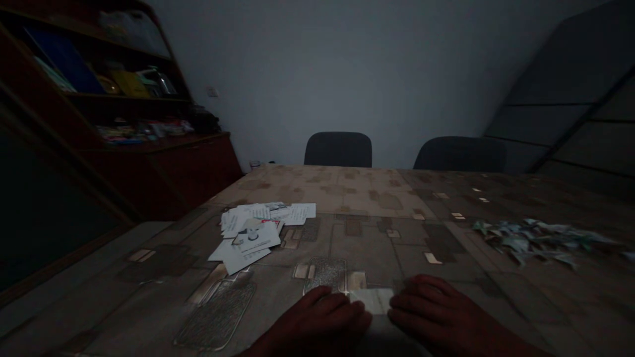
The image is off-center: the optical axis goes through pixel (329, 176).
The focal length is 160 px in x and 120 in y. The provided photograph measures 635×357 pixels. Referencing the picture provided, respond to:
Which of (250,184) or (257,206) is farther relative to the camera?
(250,184)

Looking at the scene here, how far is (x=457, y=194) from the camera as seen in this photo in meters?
0.501

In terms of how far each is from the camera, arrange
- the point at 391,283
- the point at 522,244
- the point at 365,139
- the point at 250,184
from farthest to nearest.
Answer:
the point at 365,139
the point at 250,184
the point at 522,244
the point at 391,283

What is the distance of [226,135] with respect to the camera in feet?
5.129

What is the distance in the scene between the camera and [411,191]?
1.691 feet

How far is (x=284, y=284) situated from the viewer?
0.247 m

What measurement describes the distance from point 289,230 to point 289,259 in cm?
7.8

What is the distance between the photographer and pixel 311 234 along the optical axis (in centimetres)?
34.1

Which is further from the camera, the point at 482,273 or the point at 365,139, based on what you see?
the point at 365,139

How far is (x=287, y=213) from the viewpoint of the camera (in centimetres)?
40.0

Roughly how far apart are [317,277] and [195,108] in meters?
1.898

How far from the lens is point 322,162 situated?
0.946 meters

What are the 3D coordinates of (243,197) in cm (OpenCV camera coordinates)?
(-26.8, 8.8, 48.5)

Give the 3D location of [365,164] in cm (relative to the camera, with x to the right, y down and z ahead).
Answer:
(21.1, -9.4, 92.0)

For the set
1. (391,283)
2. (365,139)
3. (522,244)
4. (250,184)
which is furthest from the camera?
(365,139)

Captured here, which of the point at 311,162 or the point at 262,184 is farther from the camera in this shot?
the point at 311,162

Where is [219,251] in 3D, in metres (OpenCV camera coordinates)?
(-0.206, 0.186, 0.292)

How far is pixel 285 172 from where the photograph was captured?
2.159ft

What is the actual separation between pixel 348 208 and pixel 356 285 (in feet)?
0.708

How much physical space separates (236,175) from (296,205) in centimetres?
108.7

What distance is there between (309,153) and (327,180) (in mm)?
424

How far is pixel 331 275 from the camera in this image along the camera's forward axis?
0.852ft

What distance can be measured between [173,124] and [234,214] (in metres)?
1.465
